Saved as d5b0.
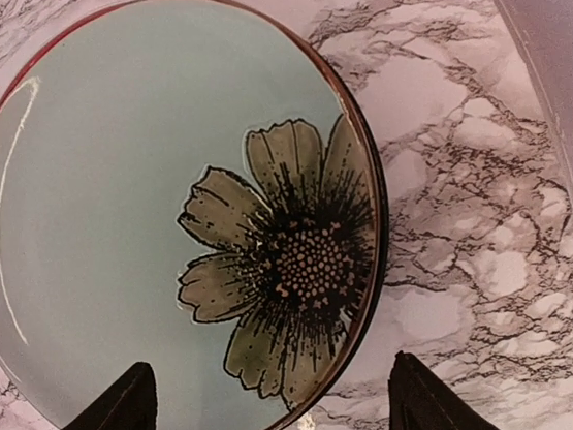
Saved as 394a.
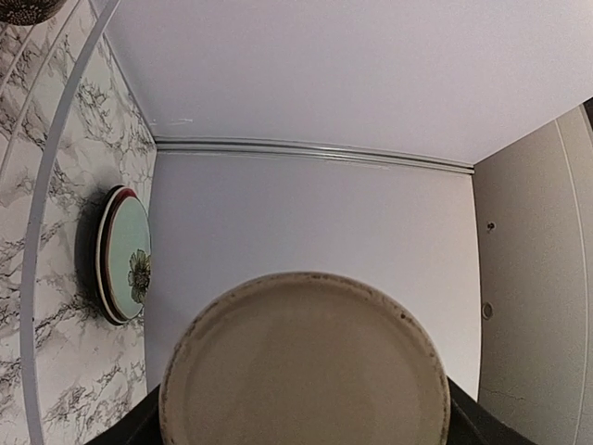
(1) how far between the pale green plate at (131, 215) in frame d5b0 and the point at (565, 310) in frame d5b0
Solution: 220 mm.
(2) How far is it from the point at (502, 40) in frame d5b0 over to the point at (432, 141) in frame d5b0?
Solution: 79 mm.
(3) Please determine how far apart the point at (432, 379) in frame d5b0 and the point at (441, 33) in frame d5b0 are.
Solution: 164 mm.
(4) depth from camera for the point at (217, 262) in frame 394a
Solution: 721 mm.
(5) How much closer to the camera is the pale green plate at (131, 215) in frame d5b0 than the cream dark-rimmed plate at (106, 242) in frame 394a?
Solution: 209 mm.
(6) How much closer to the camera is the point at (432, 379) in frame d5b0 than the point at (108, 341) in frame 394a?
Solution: 339 mm.
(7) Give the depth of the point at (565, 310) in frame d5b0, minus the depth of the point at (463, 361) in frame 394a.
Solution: -652 mm.
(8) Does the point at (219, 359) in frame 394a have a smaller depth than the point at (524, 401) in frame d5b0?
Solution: Yep.
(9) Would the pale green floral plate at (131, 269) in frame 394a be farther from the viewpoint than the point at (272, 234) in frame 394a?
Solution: Nope.
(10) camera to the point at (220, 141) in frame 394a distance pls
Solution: 754 mm.
